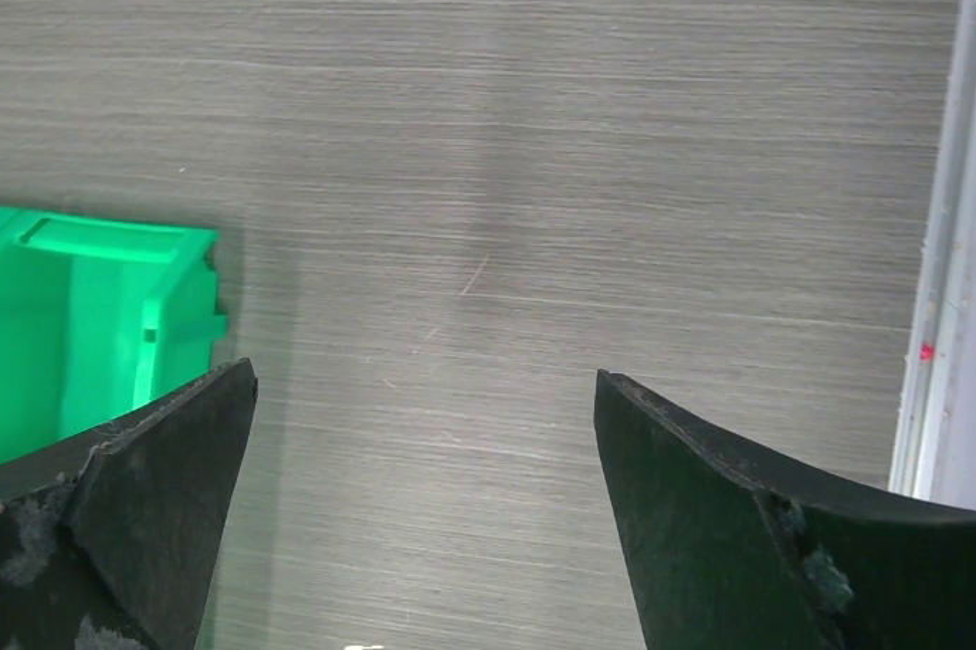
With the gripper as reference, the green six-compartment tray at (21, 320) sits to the left.
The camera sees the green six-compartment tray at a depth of 14 inches.
